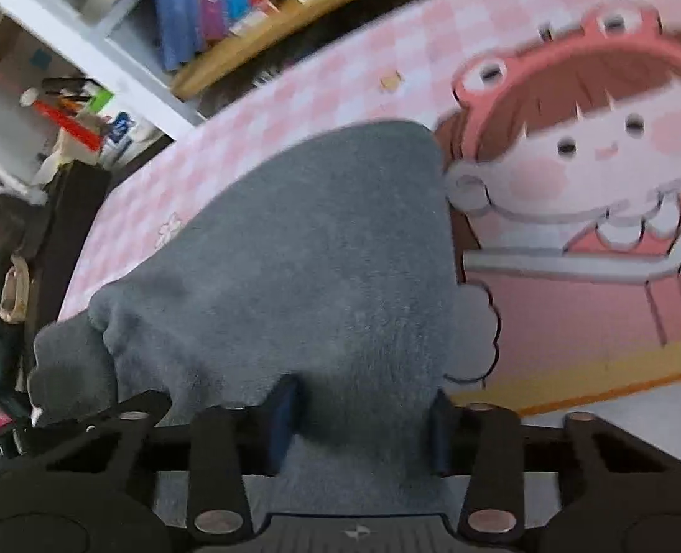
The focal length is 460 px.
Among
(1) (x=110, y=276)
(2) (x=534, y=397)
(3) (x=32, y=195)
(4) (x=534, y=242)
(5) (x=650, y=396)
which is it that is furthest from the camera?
(3) (x=32, y=195)

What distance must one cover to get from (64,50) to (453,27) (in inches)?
15.69

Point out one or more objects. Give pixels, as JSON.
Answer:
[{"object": "grey garment", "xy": [308, 248]}]

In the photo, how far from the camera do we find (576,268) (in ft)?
0.565

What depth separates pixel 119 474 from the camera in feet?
0.213

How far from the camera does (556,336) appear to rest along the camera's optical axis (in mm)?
166

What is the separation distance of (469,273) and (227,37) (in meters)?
0.433

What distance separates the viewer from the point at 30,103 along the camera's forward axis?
0.489 m

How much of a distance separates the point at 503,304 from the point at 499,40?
18.7 centimetres

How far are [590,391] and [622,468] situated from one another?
9.1 centimetres

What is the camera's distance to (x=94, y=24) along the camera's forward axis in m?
0.405

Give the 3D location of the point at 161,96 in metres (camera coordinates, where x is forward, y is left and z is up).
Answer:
(0.467, 0.202, 0.201)

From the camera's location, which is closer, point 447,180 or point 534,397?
point 534,397

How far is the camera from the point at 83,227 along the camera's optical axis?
58.7cm

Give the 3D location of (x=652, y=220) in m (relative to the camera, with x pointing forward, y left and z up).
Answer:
(0.159, -0.127, 0.023)

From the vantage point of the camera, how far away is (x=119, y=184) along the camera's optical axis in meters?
0.593

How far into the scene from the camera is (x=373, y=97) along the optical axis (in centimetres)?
31.3

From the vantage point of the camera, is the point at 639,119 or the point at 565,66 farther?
the point at 565,66
